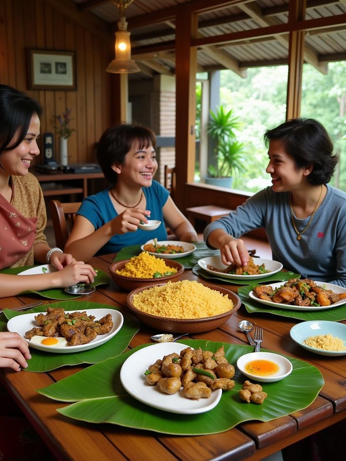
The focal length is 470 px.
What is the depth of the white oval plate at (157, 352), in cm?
101.2
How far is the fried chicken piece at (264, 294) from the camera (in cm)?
158.0
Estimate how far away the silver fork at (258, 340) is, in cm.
130.5
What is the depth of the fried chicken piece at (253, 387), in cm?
100.4
